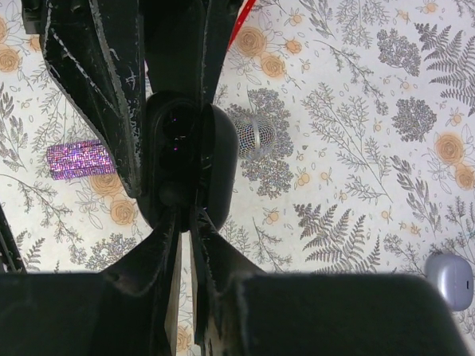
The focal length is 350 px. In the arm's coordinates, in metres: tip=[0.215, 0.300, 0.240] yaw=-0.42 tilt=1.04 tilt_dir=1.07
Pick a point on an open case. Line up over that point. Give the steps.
Open case: pixel (181, 158)
Going straight down, the gripper lands at: (162, 221)
Error right in the picture: about -0.002 m
Error up in the picture: about 0.023 m
Picture right, in the arm's axes = (cos(yaw), sin(yaw)) = (cos(-0.42), sin(-0.42)) = (0.913, -0.408)
Picture up, in the arm's axes = (-sin(yaw), cos(yaw)) = (0.408, 0.913)
Move = error right * picture right + error up * picture up = -0.002 * (0.913, -0.408) + 0.023 * (0.408, 0.913) = (0.008, 0.022) m
Target = tip + move = (0.215, 0.300) + (0.008, 0.022) = (0.223, 0.322) m
Distance to move = sqrt(0.008^2 + 0.022^2) = 0.023 m
Lined up to begin with (within 0.02 m)? 0.023 >= 0.02, so no
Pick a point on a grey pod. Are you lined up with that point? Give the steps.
Grey pod: pixel (449, 279)
Going straight down, the gripper lands at: (162, 221)
Error right in the picture: about 0.323 m
Error up in the picture: about -0.068 m
Picture right, in the arm's axes = (cos(yaw), sin(yaw)) = (cos(-0.42), sin(-0.42)) = (0.913, -0.408)
Picture up, in the arm's axes = (-sin(yaw), cos(yaw)) = (0.408, 0.913)
Move = error right * picture right + error up * picture up = 0.323 * (0.913, -0.408) + (-0.068) * (0.408, 0.913) = (0.267, -0.194) m
Target = tip + move = (0.215, 0.300) + (0.267, -0.194) = (0.482, 0.106) m
Distance to move = sqrt(0.267^2 + (-0.194)^2) = 0.330 m
Lined up (within 0.02 m)? 0.330 >= 0.02, so no
